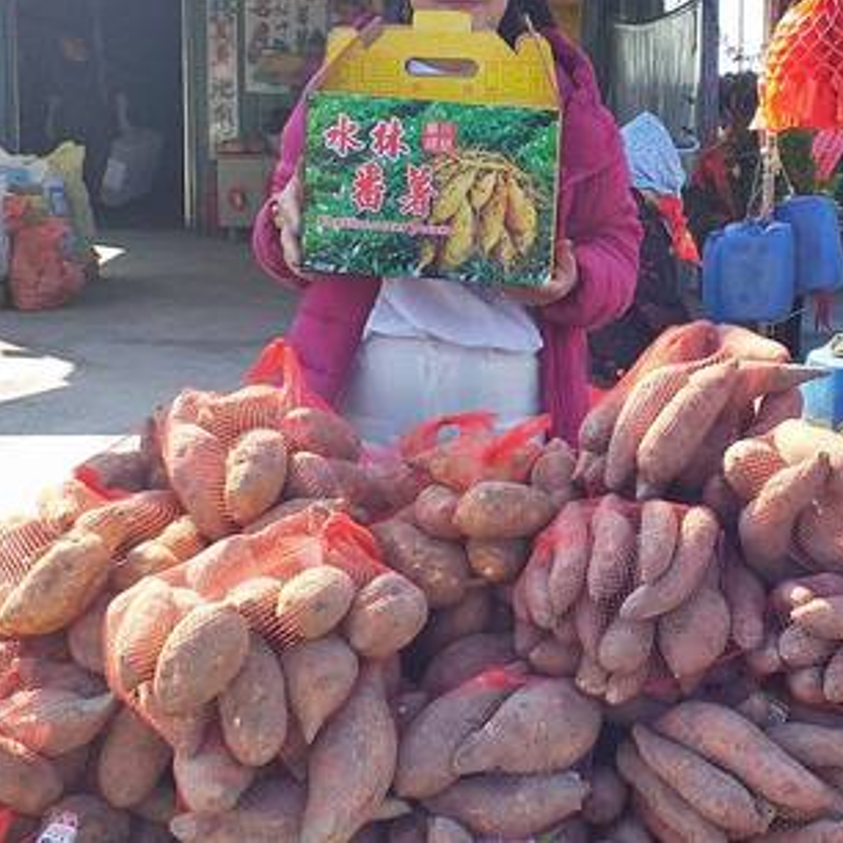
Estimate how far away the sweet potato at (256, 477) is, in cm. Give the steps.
Opposite edges: (252, 429), (244, 526)
Actual size ~ 12.1 cm
Apparent size = sqrt((252 - 244)**2 + (526 - 429)**2) = 97 px
Focal length ~ 1560 px
Distance = focal length * actual size / apparent size = 1560 * 12.1 / 97 = 194.6 cm
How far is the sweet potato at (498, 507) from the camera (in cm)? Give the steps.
Opposite edges: (454, 511), (556, 511)
Actual size ~ 12.4 cm
Apparent size = 556 - 454 = 102 px
Distance = focal length * actual size / apparent size = 1560 * 12.4 / 102 = 189.6 cm
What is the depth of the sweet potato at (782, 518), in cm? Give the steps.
Opposite edges: (816, 453), (771, 577)
Actual size ~ 15.9 cm
Apparent size = sqrt((816 - 771)**2 + (577 - 453)**2) = 132 px
Distance = focal length * actual size / apparent size = 1560 * 15.9 / 132 = 187.9 cm
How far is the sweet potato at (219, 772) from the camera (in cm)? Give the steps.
Opposite edges: (177, 749), (236, 804)
Actual size ~ 8.5 cm
Apparent size = sqrt((236 - 177)**2 + (804 - 749)**2) = 81 px
Distance = focal length * actual size / apparent size = 1560 * 8.5 / 81 = 163.7 cm
